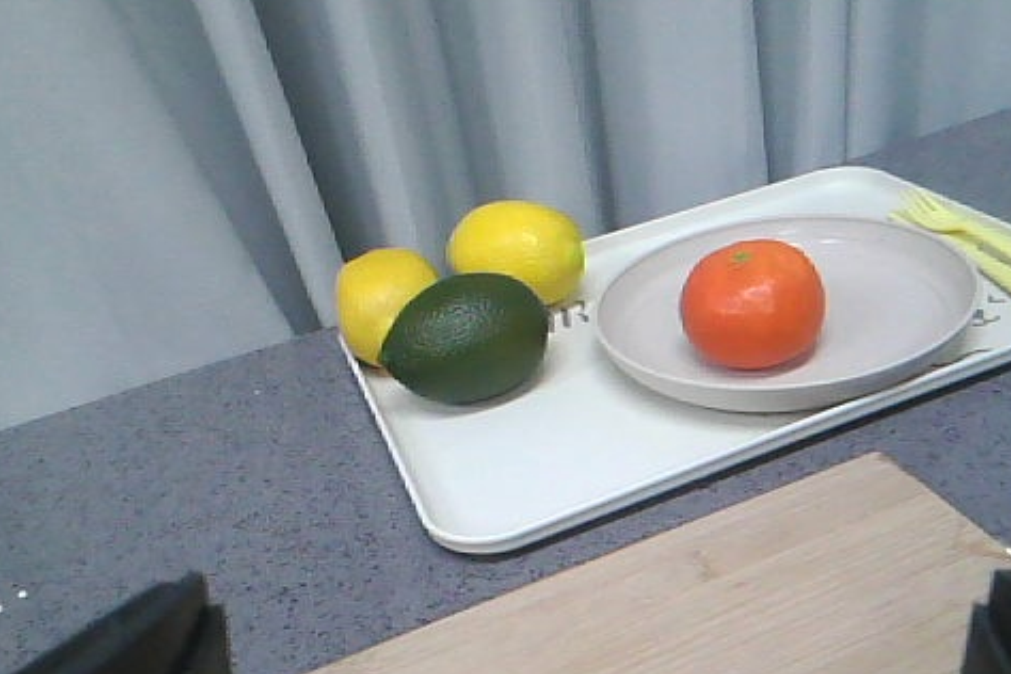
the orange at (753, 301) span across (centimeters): 6.9
